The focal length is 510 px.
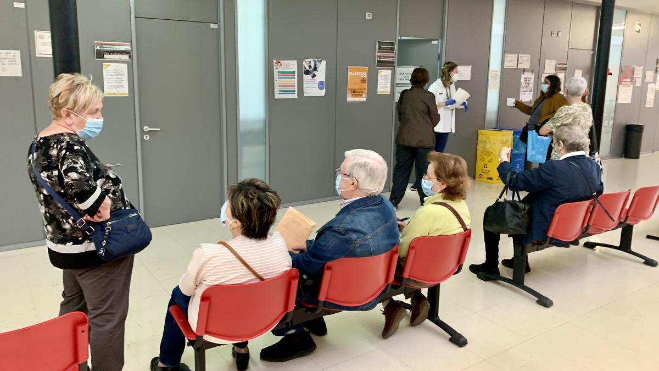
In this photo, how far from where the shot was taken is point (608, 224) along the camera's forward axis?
13.2 ft

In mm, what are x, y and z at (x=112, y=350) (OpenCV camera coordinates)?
(-955, 729, 2258)

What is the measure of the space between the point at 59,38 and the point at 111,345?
153cm

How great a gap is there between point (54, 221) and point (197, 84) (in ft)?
11.2

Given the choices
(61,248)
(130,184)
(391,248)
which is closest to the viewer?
(61,248)

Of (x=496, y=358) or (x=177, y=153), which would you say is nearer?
(x=496, y=358)

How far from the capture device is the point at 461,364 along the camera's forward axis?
9.11 feet

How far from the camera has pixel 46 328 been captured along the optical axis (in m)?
1.61

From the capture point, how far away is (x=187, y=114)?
17.3ft

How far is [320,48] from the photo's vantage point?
19.7ft

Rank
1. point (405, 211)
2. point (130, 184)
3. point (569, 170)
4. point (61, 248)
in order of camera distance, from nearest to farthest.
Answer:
point (61, 248) < point (569, 170) < point (130, 184) < point (405, 211)

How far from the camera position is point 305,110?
6.05 meters

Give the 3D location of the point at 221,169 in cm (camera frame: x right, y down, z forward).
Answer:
(-118, -17, 561)

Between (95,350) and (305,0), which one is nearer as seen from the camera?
(95,350)

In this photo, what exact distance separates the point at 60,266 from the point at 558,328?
2.83 metres

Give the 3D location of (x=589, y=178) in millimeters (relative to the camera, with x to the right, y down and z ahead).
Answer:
(1857, -51, 3658)

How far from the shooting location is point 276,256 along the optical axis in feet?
7.32

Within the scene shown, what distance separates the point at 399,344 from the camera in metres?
2.99

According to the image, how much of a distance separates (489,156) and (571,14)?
3246 mm

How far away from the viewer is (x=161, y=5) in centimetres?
491

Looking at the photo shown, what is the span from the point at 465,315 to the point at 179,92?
3.51 meters

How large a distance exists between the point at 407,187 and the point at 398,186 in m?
1.50

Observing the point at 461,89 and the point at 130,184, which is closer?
the point at 130,184
